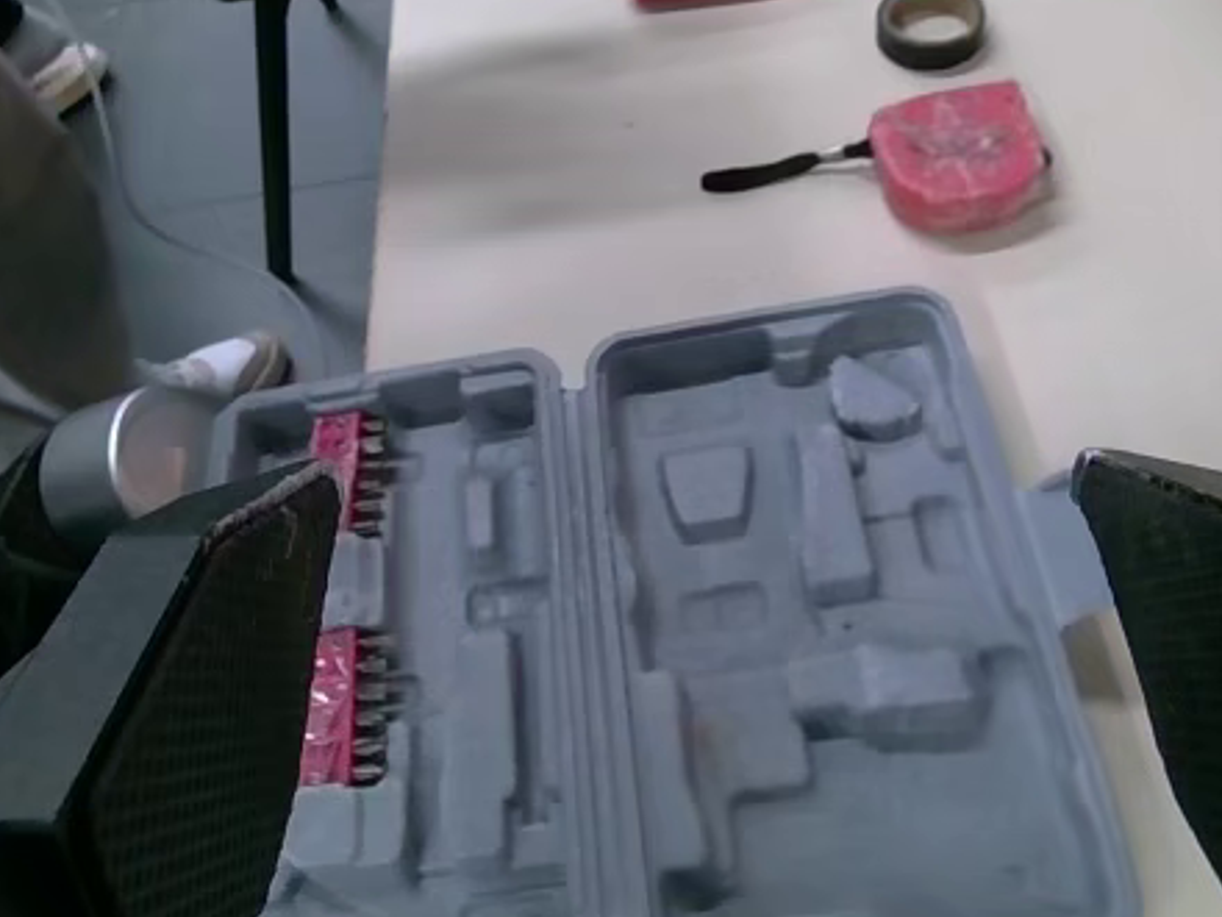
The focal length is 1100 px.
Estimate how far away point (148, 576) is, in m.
0.070
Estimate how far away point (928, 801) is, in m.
0.285
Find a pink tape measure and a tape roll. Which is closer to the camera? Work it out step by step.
Pink tape measure: pixel (959, 154), depth ≈ 38.5 cm
Tape roll: pixel (917, 40), depth ≈ 42.8 cm
Depths: 38.5 < 42.8
Closer: pink tape measure
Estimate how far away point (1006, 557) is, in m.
0.306
